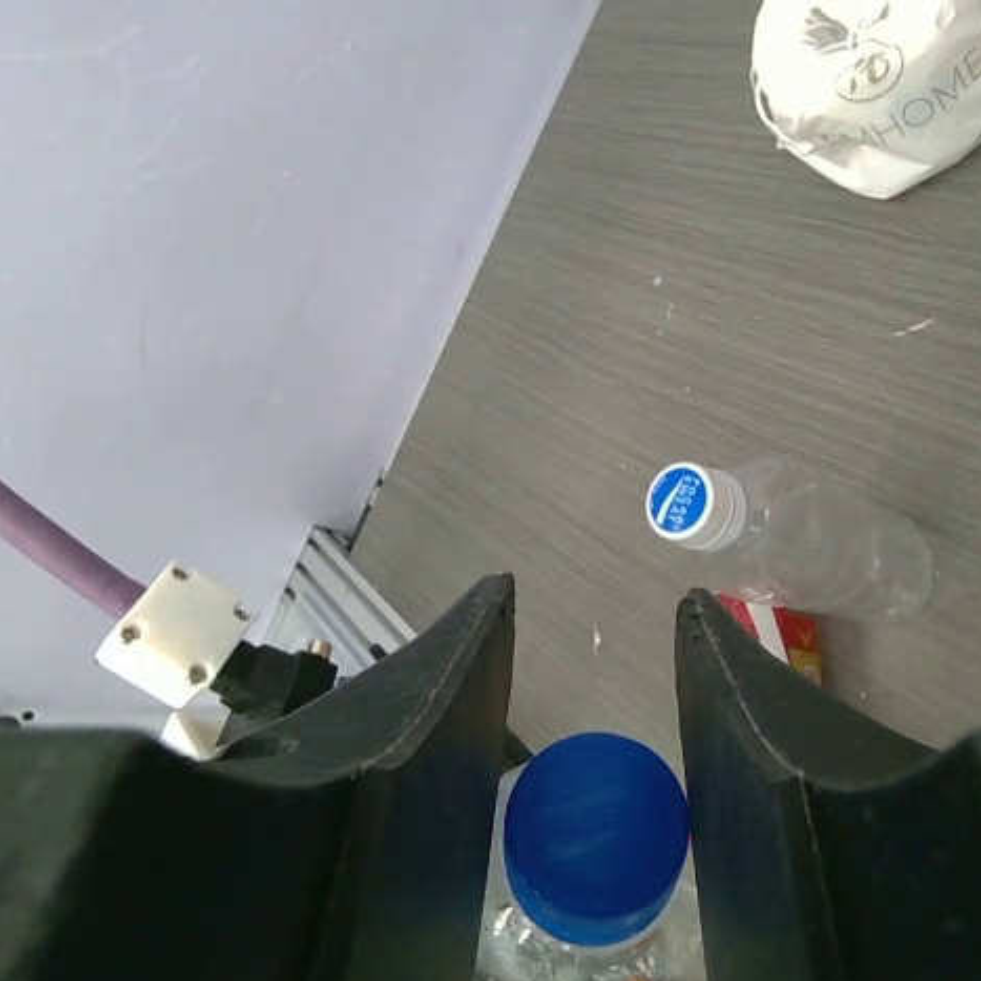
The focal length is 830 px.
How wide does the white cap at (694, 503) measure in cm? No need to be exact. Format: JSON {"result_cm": 4}
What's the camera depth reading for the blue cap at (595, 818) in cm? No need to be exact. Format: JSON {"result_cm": 12}
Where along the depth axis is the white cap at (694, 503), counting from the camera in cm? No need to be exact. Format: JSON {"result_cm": 30}
